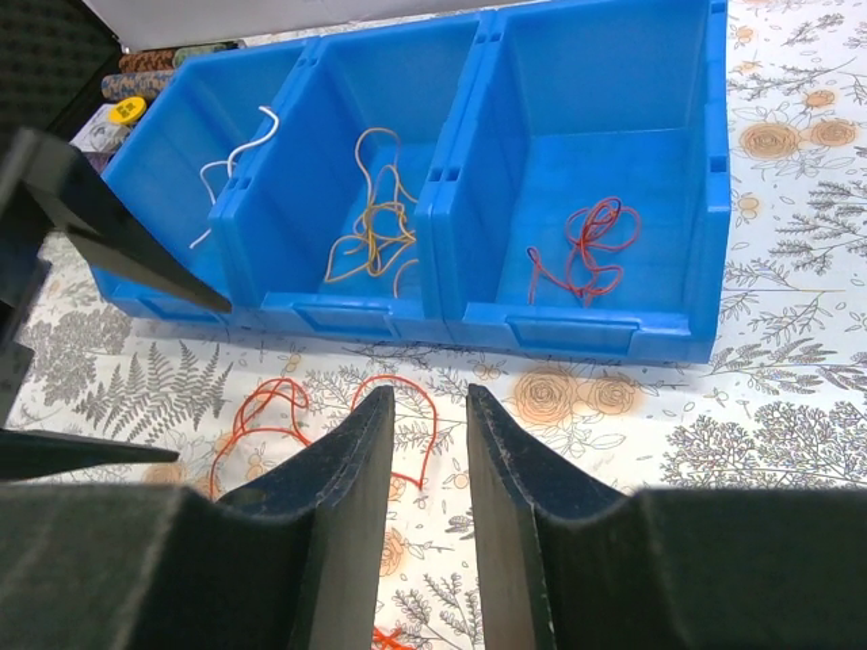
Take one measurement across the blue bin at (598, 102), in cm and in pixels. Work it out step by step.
Actual span ≈ 14.7 cm
Edges: (445, 180), (728, 180)
Span in the image = 728 - 445 = 283 px
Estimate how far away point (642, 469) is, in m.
0.305
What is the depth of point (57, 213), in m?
0.211
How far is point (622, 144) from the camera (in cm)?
43.3
